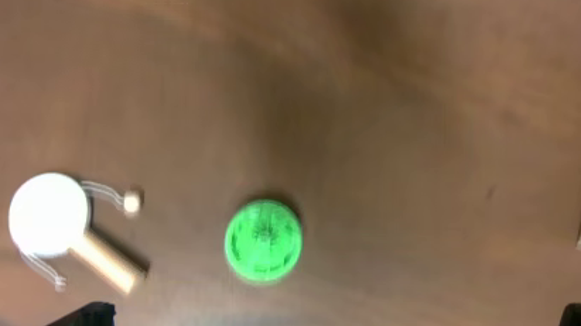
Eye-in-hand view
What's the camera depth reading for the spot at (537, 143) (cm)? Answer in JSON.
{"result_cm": 35.7}

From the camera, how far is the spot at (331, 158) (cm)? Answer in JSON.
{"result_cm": 34.7}

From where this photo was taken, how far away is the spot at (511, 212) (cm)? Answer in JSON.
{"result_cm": 34.7}

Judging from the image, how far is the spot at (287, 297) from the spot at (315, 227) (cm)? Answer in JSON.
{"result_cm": 5.3}

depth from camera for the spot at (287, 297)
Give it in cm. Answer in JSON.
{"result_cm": 33.0}

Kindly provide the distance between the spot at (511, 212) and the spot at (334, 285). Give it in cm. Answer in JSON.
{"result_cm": 15.1}

